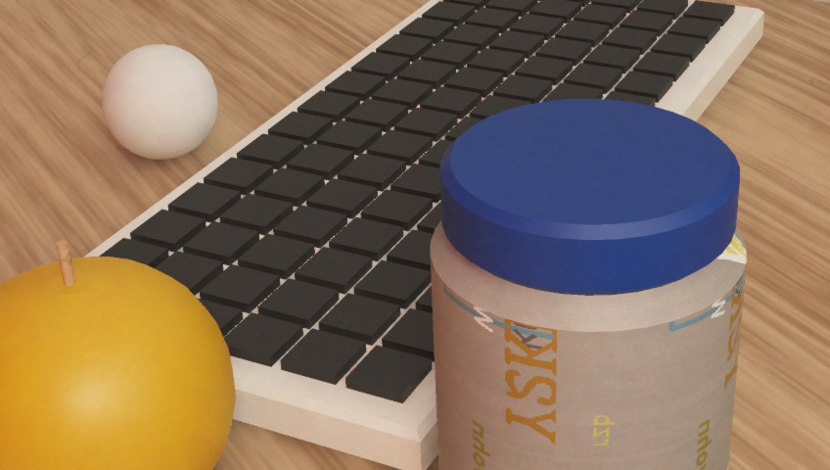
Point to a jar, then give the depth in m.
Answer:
[586,291], 0.262 m

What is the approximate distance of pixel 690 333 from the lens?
26.9 centimetres

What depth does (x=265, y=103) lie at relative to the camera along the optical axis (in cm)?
54.2

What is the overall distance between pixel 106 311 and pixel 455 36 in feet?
0.88

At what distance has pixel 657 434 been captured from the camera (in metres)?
0.28

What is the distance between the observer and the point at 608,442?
276 millimetres

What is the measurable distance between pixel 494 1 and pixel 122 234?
0.21 metres

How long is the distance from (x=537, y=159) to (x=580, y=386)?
4.5 centimetres

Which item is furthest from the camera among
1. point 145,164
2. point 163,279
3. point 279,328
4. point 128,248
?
point 145,164

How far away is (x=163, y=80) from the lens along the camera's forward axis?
47.9cm

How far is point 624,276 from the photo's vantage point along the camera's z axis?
26.0cm

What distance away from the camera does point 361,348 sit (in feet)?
1.20

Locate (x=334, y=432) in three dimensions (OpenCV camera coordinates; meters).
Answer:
(-0.020, 0.048, 0.352)

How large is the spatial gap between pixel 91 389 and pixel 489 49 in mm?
274

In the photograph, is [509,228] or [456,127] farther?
[456,127]

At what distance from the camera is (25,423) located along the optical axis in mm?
298

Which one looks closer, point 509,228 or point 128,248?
point 509,228

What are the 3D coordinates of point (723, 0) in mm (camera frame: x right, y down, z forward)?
(133, -101, 616)
